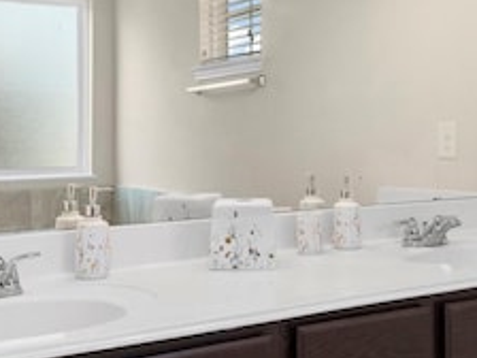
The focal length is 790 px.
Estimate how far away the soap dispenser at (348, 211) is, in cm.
216.0
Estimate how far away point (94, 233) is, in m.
1.736
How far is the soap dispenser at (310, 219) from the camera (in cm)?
208.4
